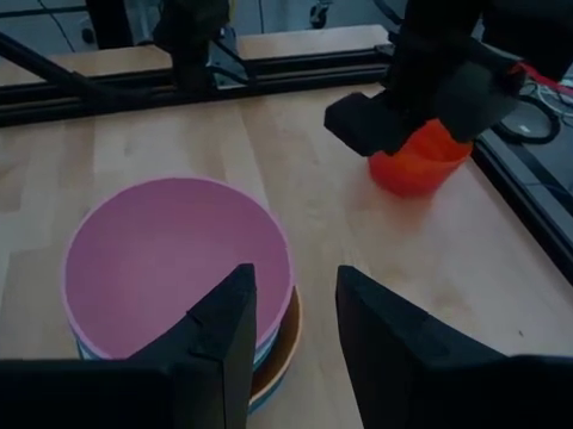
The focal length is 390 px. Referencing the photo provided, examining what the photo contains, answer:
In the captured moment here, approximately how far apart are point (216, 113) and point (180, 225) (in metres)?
0.322

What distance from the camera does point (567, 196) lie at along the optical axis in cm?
158.1

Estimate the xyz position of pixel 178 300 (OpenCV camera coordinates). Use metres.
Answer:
(-0.085, 0.068, 0.299)

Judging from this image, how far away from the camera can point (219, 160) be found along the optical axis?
527 mm

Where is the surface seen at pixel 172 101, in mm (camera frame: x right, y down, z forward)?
(-177, -174, 589)

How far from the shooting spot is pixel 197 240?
0.315 meters

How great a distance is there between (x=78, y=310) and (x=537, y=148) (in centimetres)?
196.6

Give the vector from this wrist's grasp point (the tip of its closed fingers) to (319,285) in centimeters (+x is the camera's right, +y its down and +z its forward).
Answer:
(3.2, 5.7, 31.4)

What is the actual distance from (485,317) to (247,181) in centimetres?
31.1

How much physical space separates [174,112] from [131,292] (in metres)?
0.373

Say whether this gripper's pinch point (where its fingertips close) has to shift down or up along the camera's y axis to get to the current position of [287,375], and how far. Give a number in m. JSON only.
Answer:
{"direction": "down", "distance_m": 0.131}

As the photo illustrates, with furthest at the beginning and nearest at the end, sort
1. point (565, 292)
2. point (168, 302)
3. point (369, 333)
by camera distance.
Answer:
point (565, 292)
point (168, 302)
point (369, 333)

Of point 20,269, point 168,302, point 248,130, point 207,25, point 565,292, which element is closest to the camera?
point 168,302

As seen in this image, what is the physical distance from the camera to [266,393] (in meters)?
0.276

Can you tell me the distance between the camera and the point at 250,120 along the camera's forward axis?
0.584 metres

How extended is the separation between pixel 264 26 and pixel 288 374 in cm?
225.6

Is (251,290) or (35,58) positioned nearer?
(251,290)

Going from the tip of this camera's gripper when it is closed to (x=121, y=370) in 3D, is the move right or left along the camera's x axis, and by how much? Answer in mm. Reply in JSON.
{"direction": "left", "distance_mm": 17}

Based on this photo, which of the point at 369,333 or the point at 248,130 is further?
the point at 248,130

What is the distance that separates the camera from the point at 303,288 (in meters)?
0.418

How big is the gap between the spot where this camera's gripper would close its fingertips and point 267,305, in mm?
162

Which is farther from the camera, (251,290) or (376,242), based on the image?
(376,242)

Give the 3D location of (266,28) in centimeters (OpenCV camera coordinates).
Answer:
(-11.8, -107.6, 223.6)

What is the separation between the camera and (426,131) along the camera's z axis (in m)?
0.534

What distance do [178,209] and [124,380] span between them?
28.1 centimetres

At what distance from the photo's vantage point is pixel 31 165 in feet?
1.625

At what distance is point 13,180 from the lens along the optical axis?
47.7 centimetres
